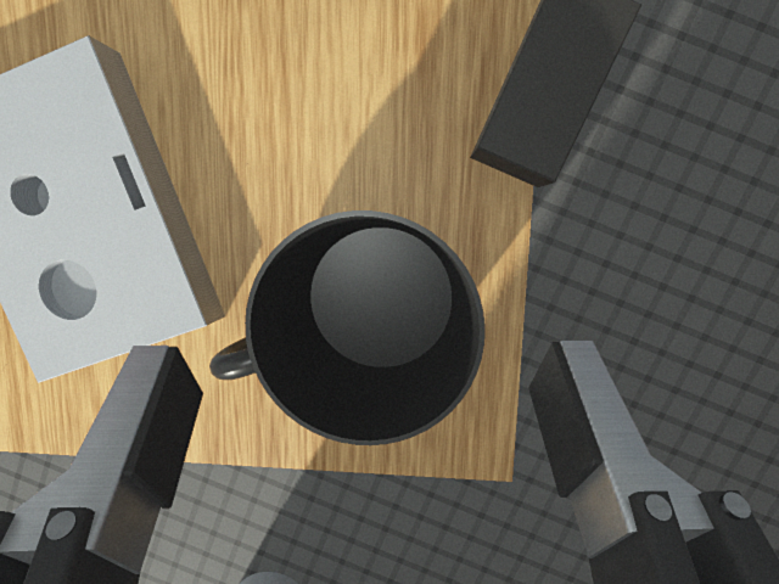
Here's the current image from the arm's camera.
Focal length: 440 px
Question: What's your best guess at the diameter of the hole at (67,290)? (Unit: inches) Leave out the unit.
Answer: 1.1

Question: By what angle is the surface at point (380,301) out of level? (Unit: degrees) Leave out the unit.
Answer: 0

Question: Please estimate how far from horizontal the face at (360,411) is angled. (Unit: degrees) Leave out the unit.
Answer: 89

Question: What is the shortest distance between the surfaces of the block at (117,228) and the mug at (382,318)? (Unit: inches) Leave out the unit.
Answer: 0.8

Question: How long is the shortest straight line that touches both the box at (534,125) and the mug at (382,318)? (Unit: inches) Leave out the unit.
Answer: 1.5

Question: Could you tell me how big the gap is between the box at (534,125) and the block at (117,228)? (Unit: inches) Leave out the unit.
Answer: 5.5

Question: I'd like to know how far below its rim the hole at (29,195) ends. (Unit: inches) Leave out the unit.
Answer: 0.6

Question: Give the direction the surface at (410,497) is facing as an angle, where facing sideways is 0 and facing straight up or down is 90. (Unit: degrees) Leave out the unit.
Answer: 90

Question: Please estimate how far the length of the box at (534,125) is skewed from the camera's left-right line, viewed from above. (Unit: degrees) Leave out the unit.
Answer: 67

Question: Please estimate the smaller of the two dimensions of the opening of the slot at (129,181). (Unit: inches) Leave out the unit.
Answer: 0.2

